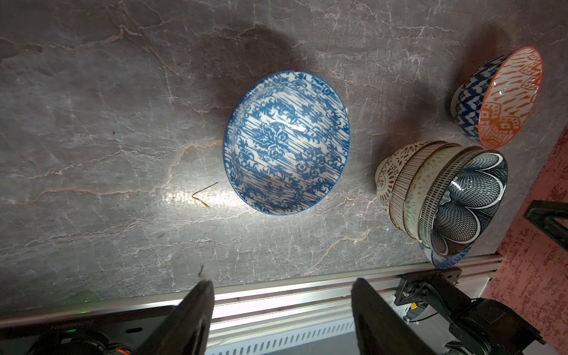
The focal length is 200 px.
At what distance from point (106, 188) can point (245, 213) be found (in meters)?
0.133

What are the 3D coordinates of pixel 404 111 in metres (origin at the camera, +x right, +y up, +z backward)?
(0.170, 0.085, -0.277)

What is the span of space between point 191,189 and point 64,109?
0.367 ft

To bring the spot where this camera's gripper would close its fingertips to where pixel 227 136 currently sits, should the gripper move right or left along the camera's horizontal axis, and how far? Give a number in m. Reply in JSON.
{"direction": "left", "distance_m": 0.041}

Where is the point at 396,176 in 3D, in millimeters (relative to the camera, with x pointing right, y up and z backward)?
(131, 0, -227)

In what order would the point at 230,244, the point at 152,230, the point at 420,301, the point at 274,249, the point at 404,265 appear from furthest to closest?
the point at 420,301 → the point at 404,265 → the point at 274,249 → the point at 230,244 → the point at 152,230

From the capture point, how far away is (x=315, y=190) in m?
0.204

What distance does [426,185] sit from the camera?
19.7 centimetres

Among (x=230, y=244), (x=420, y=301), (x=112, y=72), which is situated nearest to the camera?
(x=112, y=72)

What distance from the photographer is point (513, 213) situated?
1.646ft

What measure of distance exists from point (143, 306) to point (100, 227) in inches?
4.13

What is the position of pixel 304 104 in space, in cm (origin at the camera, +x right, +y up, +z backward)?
(2.2, 6.7, -19.8)

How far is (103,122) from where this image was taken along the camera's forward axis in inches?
6.57

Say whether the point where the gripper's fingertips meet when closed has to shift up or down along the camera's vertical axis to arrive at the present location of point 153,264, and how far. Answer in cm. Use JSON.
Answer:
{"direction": "down", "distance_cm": 4.1}

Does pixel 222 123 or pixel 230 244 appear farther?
pixel 230 244

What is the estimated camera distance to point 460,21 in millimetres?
262

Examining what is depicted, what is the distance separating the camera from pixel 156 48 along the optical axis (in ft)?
0.537

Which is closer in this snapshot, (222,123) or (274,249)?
(222,123)

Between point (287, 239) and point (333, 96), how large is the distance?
18.2cm

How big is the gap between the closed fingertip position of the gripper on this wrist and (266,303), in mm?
239

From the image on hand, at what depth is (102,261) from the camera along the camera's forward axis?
200 mm

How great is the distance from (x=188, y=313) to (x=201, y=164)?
0.497 ft

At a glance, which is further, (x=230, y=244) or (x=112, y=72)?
(x=230, y=244)

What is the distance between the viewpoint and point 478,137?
263 millimetres

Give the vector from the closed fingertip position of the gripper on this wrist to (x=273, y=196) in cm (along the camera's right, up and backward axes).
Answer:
(-0.8, 3.1, -10.6)

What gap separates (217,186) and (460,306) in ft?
1.557

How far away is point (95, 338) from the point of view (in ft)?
0.694
